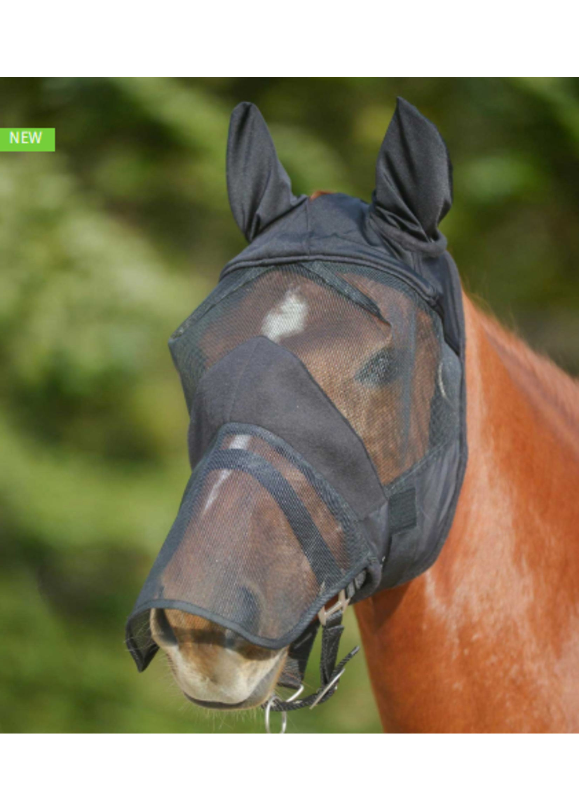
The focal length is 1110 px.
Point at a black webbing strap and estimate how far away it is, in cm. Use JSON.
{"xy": [324, 668], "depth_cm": 131.3}
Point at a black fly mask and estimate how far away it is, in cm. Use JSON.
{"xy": [317, 400], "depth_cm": 120.9}
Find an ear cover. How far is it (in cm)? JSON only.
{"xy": [412, 180], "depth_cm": 128.8}
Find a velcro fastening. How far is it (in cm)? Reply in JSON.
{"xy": [403, 510], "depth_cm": 128.1}
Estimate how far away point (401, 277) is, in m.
1.29
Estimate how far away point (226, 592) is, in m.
1.13
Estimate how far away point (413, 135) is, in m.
1.27
